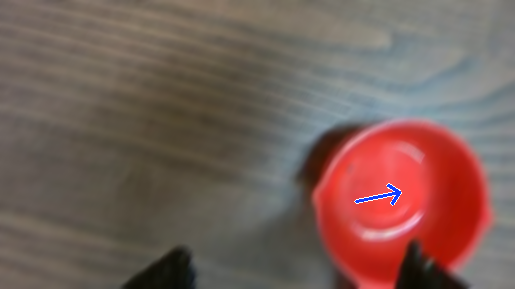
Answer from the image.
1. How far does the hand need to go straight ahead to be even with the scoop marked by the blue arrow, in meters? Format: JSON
{"value_m": 0.056}
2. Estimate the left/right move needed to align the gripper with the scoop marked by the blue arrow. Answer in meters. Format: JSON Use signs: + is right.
{"right_m": 0.042}
